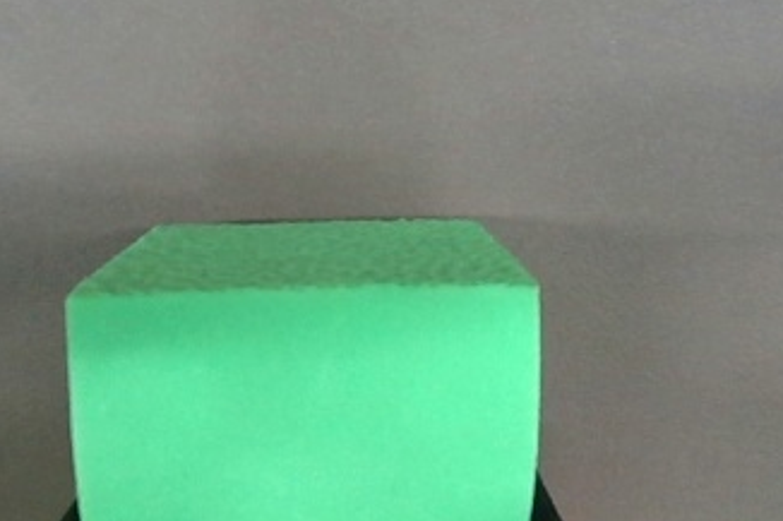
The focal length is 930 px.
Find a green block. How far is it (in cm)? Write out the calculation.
Position in the image: (308, 397)
Endpoints: (75, 468), (534, 468)
Span in the image = 534 − 75 = 459 px
Physical span ≈ 5.9 cm
Depth = focal length × physical span / span in the image = 930 × 5.9 / 459 = 12.0 cm
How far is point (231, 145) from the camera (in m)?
0.187
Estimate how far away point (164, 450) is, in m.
0.117
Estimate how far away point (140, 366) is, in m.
0.116
